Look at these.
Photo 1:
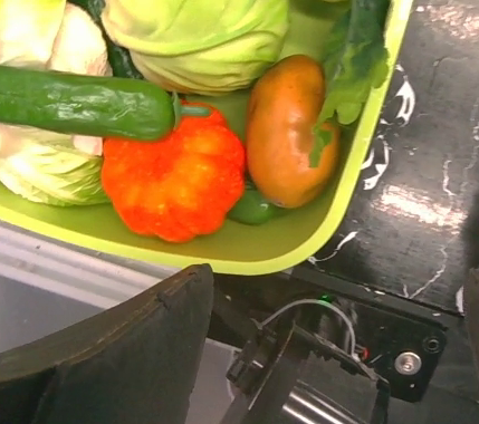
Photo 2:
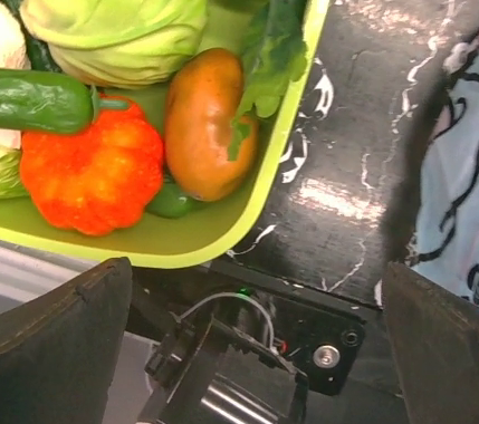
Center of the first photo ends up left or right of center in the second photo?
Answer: left
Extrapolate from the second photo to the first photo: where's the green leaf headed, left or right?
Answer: right
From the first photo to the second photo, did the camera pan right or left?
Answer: right
